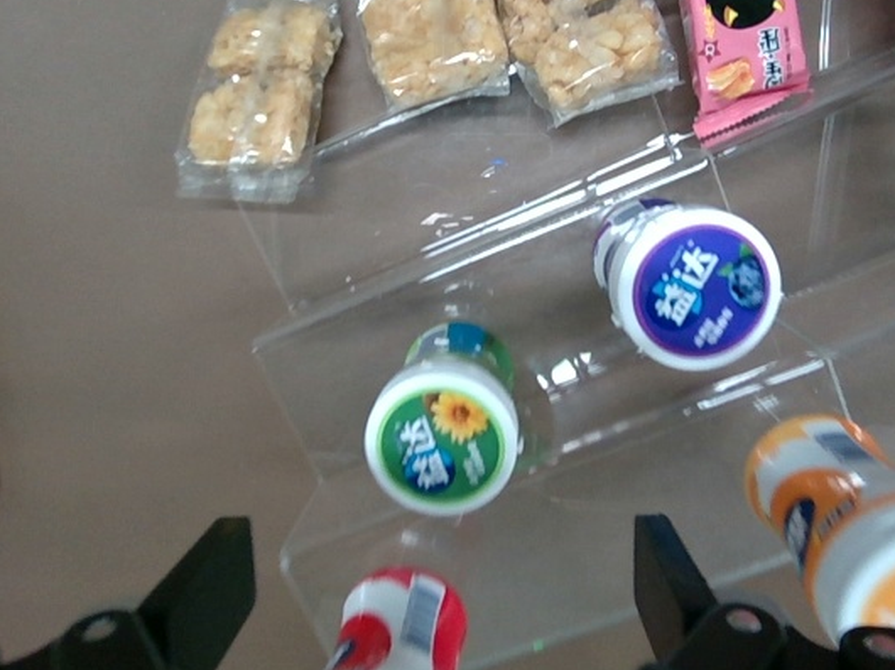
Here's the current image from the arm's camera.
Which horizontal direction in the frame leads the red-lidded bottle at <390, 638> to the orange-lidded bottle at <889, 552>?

right

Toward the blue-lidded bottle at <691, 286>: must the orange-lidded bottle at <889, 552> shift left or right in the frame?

left

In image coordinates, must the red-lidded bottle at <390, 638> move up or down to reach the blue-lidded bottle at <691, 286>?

up

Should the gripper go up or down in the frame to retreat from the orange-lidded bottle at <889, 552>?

up

